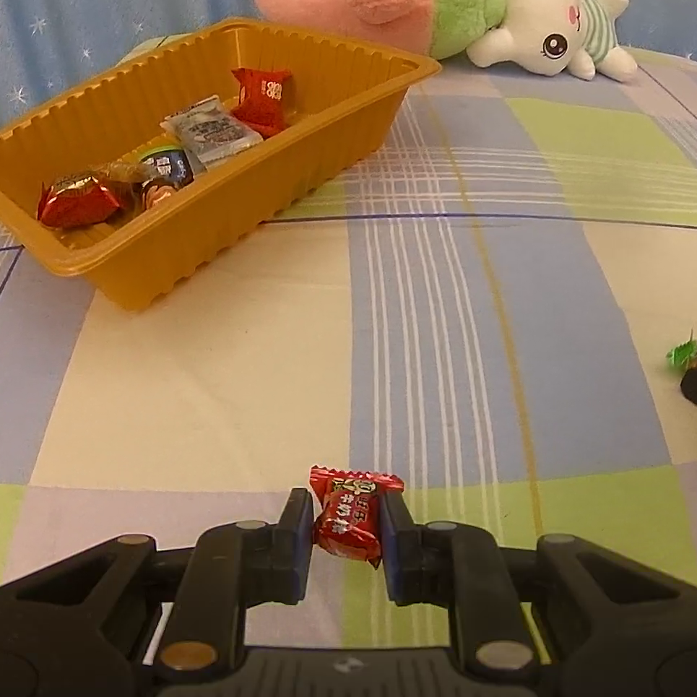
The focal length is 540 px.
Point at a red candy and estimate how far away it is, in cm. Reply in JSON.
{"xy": [349, 518], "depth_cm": 15.2}
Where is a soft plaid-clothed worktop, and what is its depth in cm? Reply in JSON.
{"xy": [433, 347], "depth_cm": 25.4}
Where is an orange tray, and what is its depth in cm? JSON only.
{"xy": [246, 224], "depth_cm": 28.8}
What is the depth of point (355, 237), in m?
0.302
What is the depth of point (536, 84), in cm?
43.9
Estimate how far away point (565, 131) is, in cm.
38.2
